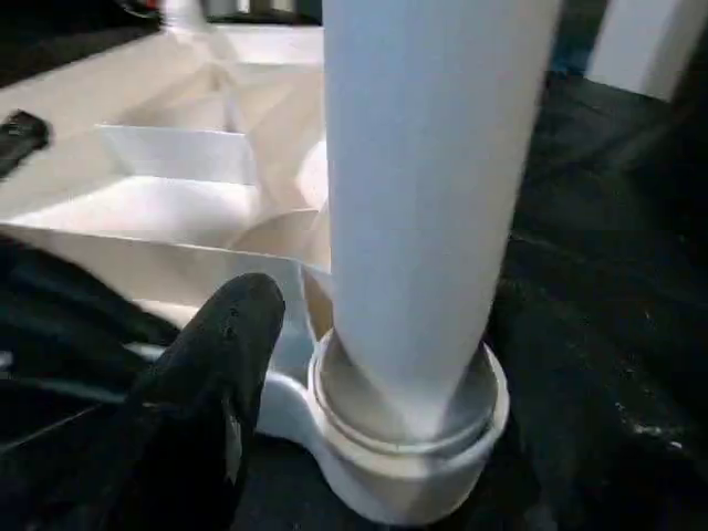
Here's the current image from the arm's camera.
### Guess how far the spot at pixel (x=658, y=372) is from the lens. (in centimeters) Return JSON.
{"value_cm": 17.6}

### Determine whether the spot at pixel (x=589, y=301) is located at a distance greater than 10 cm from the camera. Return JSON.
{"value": true}

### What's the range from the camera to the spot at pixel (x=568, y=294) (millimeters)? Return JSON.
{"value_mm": 216}

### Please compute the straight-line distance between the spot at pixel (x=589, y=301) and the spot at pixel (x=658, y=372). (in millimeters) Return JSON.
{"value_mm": 45}

